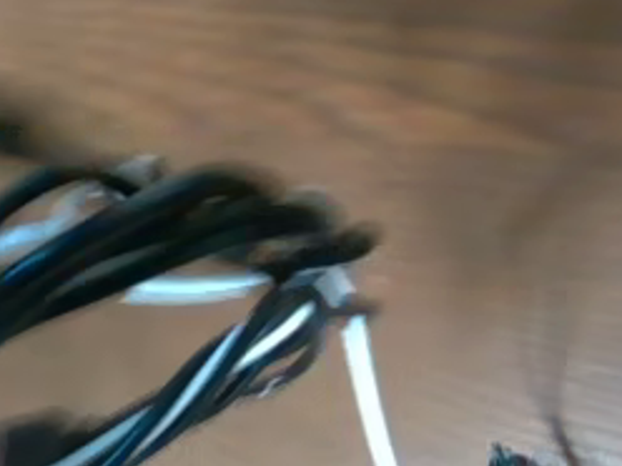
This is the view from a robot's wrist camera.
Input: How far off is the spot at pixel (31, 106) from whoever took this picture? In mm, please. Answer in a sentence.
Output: Along the camera's viewing axis, the spot at pixel (31, 106) is 485 mm out.
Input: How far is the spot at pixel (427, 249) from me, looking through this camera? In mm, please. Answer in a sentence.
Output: The spot at pixel (427, 249) has a depth from the camera of 292 mm.
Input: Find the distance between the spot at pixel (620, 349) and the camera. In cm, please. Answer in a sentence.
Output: The estimated depth of the spot at pixel (620, 349) from the camera is 24.5 cm.
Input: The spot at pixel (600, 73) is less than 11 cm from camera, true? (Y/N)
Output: N
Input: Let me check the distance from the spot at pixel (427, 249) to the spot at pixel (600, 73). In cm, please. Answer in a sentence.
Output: The vector from the spot at pixel (427, 249) to the spot at pixel (600, 73) has a length of 7.9 cm.
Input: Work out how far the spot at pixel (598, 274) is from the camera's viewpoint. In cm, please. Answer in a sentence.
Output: The estimated depth of the spot at pixel (598, 274) from the camera is 25.2 cm.
